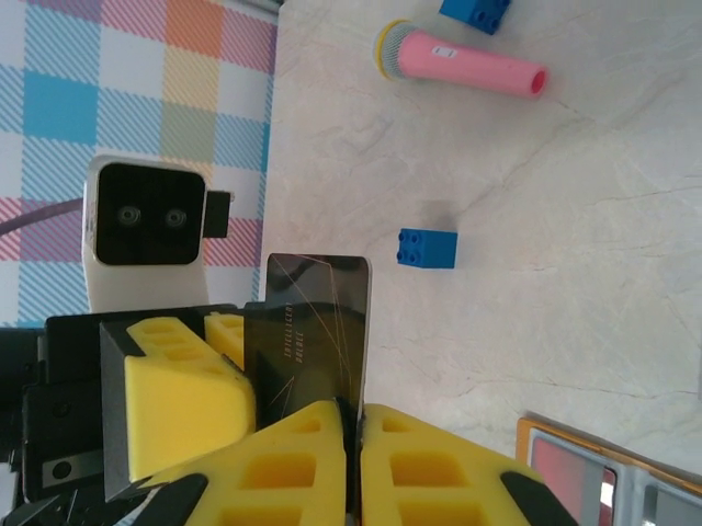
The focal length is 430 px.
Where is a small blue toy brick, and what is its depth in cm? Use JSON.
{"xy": [428, 248], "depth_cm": 35.4}
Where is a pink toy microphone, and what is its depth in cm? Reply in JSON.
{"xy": [461, 66], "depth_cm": 33.7}
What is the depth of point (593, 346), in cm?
27.5
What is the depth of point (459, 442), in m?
0.071
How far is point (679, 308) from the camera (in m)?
0.237
